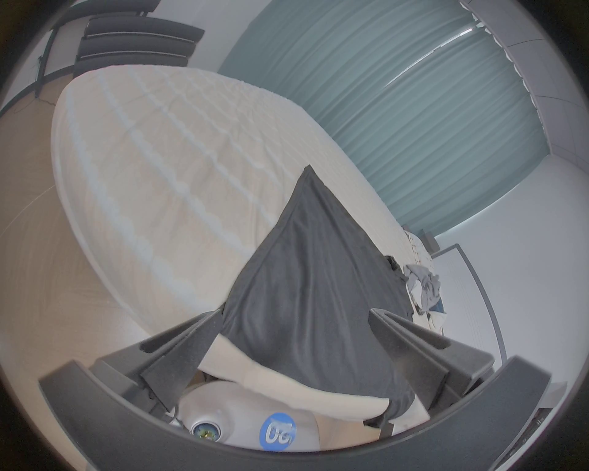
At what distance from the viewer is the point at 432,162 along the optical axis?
113.7 centimetres

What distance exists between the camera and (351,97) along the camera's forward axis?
1118 millimetres

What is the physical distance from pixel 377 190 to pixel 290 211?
158.3cm

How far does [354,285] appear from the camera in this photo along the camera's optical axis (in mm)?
297

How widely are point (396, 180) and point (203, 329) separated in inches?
71.14

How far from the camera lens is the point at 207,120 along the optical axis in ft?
0.807

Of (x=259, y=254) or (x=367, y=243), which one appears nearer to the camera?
(x=259, y=254)

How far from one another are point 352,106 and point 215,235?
1682 millimetres

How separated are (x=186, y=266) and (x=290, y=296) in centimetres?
12.2

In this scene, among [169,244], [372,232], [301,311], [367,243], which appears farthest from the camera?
[372,232]

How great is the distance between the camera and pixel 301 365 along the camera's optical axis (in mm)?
152

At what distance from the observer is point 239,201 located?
213 mm

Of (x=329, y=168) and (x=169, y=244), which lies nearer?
(x=169, y=244)

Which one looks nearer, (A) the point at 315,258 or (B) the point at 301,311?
(B) the point at 301,311

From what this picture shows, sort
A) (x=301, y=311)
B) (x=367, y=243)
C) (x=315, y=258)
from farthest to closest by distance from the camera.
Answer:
(x=367, y=243), (x=315, y=258), (x=301, y=311)

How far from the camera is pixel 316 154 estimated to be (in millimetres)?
577

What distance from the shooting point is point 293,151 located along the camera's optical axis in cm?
43.0

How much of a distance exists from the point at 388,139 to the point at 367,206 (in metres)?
1.053

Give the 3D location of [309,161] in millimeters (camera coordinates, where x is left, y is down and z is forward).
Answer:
(-50, -234, 473)

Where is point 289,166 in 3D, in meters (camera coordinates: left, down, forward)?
(0.010, -0.169, 0.366)

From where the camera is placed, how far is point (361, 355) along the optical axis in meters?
0.217

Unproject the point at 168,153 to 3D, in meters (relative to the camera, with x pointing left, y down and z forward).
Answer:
(0.166, -0.110, 0.162)

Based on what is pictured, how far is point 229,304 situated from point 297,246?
12.7 centimetres
